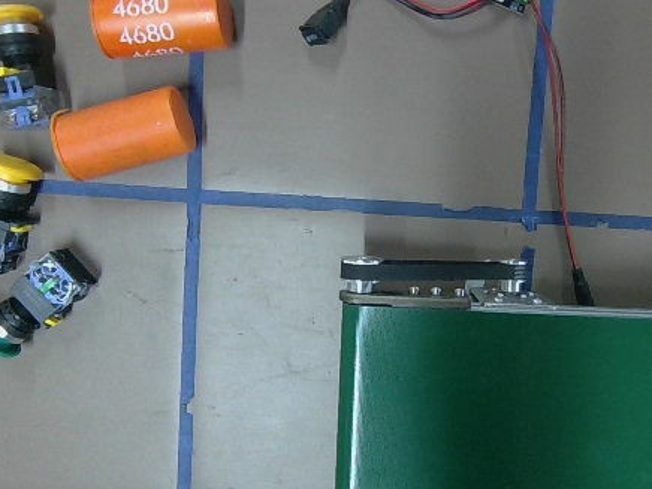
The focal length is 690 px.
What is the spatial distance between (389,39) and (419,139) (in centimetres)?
7.2

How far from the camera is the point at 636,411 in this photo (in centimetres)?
42.0

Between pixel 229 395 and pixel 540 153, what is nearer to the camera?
pixel 540 153

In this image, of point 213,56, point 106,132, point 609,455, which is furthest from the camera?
point 213,56

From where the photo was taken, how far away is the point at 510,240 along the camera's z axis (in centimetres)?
48.7

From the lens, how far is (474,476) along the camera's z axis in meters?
0.431

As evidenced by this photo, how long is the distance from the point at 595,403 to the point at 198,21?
0.349 metres

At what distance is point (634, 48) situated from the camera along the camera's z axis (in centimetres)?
46.7

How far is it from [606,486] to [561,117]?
24.9 centimetres

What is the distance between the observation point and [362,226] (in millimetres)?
496

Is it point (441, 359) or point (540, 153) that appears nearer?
point (441, 359)

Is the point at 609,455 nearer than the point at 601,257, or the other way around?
the point at 609,455

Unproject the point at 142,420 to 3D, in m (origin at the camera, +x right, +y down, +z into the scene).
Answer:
(-0.135, 0.131, 0.525)

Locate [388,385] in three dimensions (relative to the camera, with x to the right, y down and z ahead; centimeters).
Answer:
(3.9, 8.8, 43.0)

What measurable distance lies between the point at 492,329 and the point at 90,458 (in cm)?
31.7

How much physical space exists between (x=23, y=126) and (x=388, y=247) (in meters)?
0.259

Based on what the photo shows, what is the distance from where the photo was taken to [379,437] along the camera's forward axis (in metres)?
0.434

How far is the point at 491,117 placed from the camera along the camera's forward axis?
480 mm

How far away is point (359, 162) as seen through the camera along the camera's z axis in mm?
492

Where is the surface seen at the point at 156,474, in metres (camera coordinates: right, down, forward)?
(-0.126, 0.172, 0.528)

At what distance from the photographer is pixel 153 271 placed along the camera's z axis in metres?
0.515

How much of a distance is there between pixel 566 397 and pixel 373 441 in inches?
4.90

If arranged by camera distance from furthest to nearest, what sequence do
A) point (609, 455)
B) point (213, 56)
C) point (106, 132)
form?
point (213, 56) → point (106, 132) → point (609, 455)
